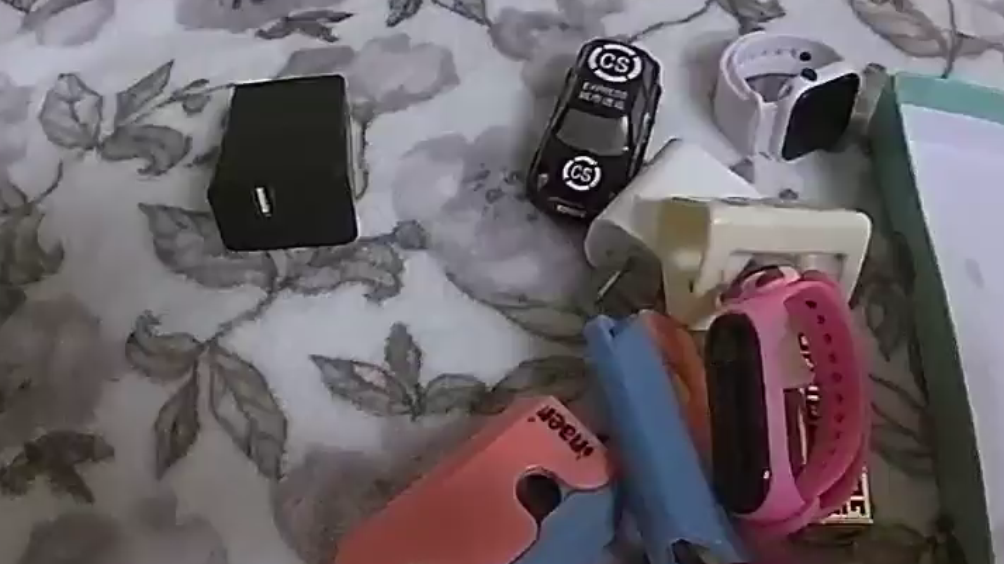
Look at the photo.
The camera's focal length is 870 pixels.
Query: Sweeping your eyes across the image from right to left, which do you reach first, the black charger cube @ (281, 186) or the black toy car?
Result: The black toy car.
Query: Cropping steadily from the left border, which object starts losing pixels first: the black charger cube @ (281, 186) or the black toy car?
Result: The black charger cube.
